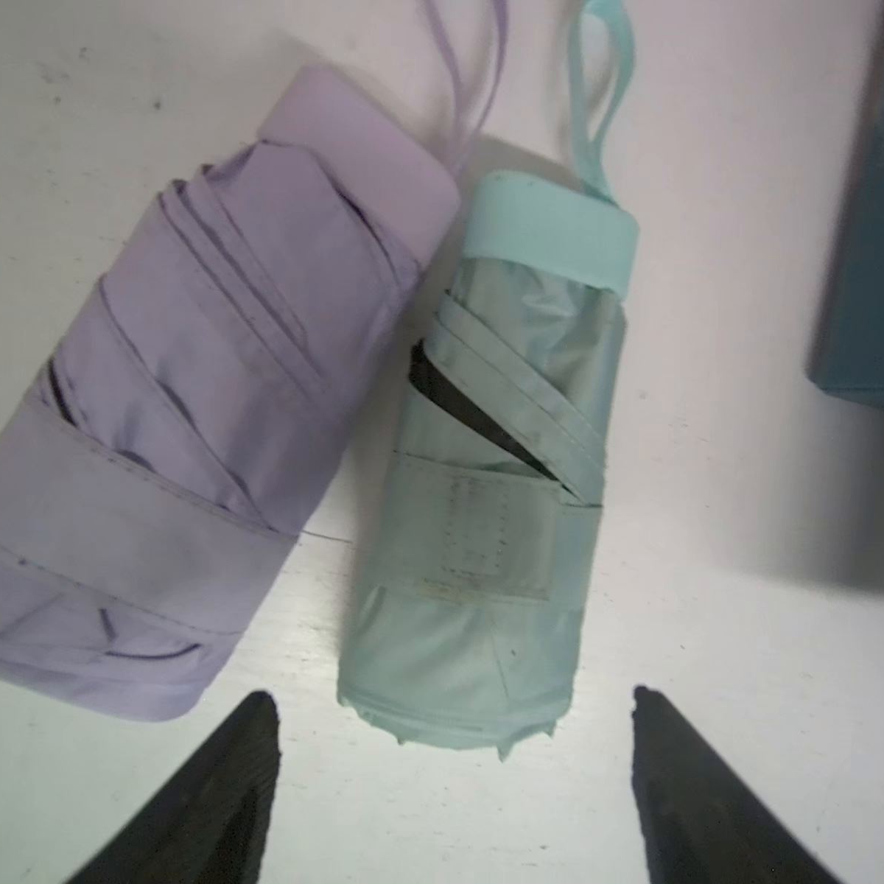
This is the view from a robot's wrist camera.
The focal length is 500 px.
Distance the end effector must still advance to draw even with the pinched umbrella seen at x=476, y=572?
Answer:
4.5 cm.
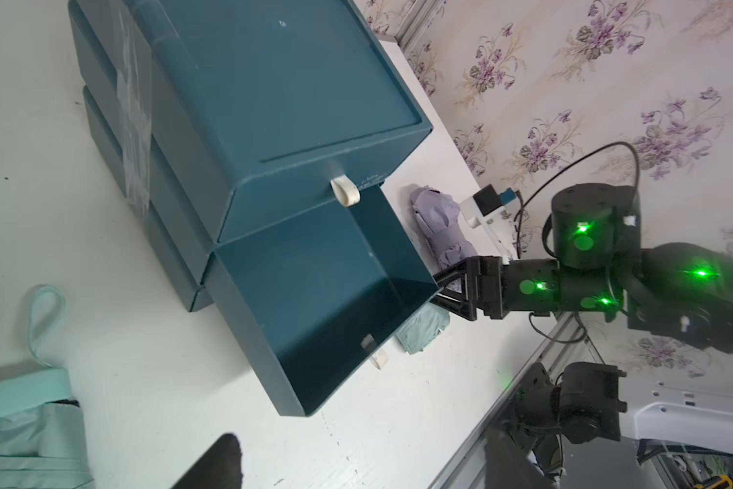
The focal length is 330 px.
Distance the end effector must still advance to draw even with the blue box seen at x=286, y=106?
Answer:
16.2 cm.
